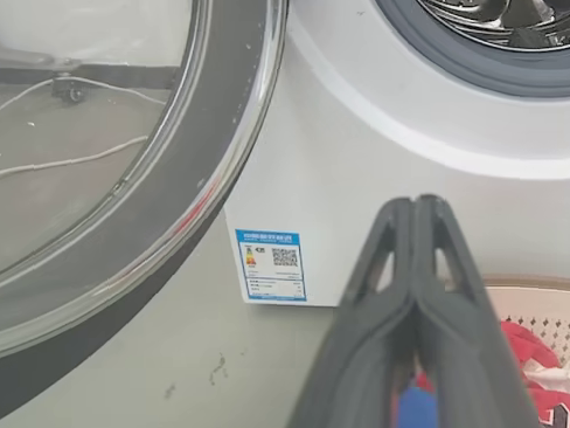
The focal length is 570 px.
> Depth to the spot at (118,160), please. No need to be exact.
It's roughly 36 cm from the lens.
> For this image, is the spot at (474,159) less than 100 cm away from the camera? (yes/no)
Yes.
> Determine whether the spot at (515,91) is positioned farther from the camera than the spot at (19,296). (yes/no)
Yes.
